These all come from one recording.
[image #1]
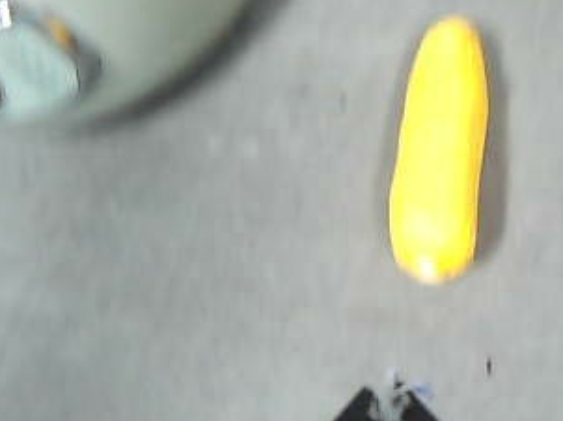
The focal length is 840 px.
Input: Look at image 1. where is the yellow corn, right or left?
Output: Right.
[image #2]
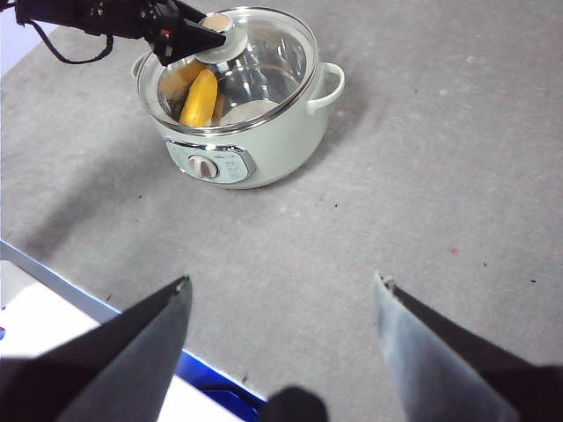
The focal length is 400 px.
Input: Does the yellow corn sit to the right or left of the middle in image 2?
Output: Left.
